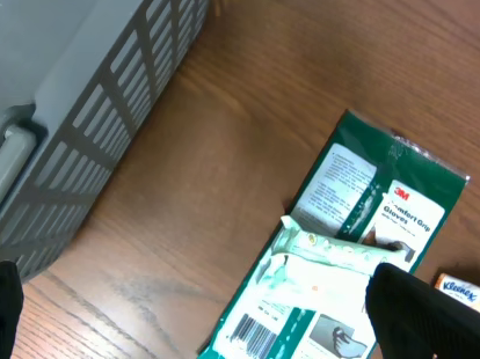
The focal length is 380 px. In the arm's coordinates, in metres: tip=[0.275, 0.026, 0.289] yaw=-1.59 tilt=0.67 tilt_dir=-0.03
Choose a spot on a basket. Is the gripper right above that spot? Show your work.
Basket: pixel (4, 46)
Spot straight below the gripper: (187, 246)
Gap right in the picture ~ -0.199 m
Gap up in the picture ~ 0.208 m
Picture right, in the arm's axes = (cos(yaw), sin(yaw)) = (cos(-1.59), sin(-1.59)) = (-0.019, -1.000)
Picture up, in the arm's axes = (-sin(yaw), cos(yaw)) = (1.000, -0.019)
Move = gap right * picture right + gap up * picture up = -0.199 * (-0.019, -1.000) + 0.208 * (1.000, -0.019) = (0.212, 0.195) m
New position = tip + move = (0.275, 0.026) + (0.212, 0.195) = (0.487, 0.221) m
Distance to move = sqrt(0.212**2 + 0.195**2) = 0.288 m
Lined up (within 0.02 m)? 0.288 >= 0.02, so no
